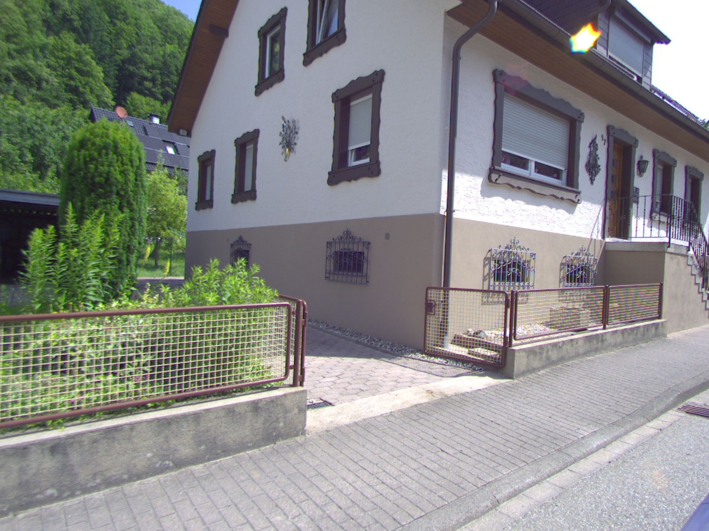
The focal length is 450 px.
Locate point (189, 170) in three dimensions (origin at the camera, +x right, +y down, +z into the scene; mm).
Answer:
(-5493, -3048, 15203)

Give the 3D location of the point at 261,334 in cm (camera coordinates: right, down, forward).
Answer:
(-142, 101, 694)

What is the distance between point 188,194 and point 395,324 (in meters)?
10.9

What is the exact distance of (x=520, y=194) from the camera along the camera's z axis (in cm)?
734

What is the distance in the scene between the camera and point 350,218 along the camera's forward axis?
25.7 ft

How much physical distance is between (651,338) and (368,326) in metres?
4.96

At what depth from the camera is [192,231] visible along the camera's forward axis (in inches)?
580

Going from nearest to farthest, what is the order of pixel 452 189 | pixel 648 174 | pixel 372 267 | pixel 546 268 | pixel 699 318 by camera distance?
1. pixel 452 189
2. pixel 372 267
3. pixel 546 268
4. pixel 699 318
5. pixel 648 174

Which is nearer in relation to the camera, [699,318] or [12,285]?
[12,285]

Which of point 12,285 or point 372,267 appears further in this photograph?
point 372,267

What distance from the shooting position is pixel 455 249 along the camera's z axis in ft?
21.1

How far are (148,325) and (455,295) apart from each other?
3875 mm

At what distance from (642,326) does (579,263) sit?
1.52 m

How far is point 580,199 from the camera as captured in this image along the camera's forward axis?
8.36 m

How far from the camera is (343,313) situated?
25.8 feet

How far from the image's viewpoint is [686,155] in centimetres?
1183

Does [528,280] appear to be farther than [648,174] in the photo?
No

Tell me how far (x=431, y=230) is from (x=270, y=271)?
493cm

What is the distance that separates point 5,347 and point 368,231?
4834 millimetres

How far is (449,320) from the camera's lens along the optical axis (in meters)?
6.12

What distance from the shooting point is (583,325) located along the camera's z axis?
6376mm

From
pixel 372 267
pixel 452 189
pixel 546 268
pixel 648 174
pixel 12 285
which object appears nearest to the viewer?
pixel 12 285

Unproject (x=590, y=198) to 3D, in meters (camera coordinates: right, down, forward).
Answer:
(4.65, -1.27, 8.76)
